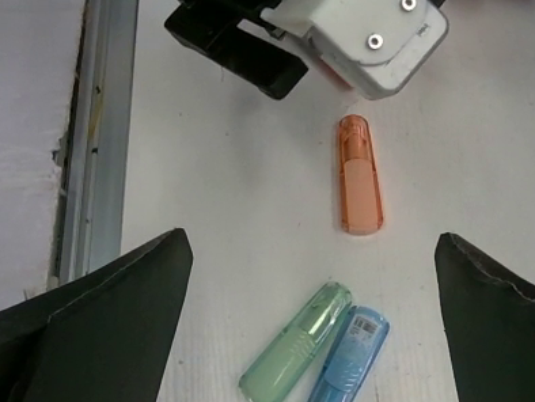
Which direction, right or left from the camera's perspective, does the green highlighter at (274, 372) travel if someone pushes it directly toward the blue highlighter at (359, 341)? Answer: right
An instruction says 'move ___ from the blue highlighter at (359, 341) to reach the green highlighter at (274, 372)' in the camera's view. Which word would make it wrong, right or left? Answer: right
